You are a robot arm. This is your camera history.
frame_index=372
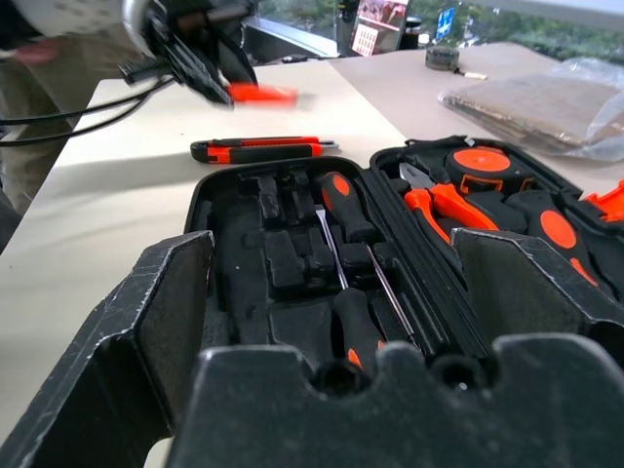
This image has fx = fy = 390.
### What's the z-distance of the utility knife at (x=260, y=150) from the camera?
That's 39 cm.

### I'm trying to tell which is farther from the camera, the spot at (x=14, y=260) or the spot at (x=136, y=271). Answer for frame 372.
The spot at (x=14, y=260) is more distant.

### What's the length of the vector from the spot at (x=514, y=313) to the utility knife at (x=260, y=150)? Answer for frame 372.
Around 34 cm.

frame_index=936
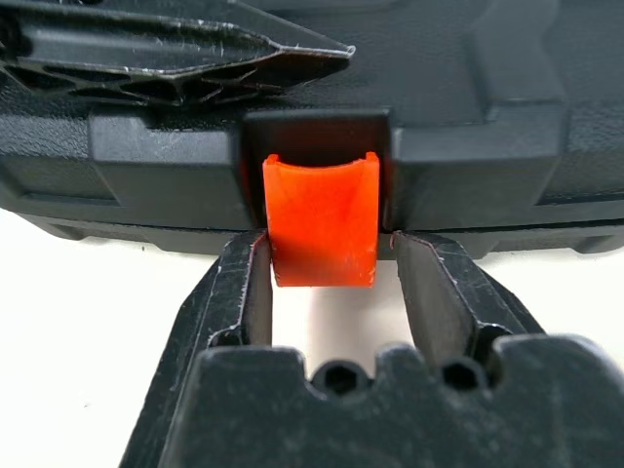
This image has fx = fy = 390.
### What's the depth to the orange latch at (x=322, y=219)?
Approximately 10 cm.

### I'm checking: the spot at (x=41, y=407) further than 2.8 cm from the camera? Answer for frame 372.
yes

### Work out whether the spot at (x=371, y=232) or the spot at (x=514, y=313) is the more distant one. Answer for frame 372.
The spot at (x=371, y=232) is the farther one.

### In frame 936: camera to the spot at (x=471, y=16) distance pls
Depth: 10 cm.

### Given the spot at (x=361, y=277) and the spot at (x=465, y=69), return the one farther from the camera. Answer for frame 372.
The spot at (x=465, y=69) is further away.

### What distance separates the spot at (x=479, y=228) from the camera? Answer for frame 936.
It's about 11 cm away.

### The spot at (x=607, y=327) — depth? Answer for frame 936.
That's 13 cm.

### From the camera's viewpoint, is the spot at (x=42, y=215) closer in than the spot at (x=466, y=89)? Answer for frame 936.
no

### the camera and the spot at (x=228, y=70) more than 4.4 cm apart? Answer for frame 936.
yes

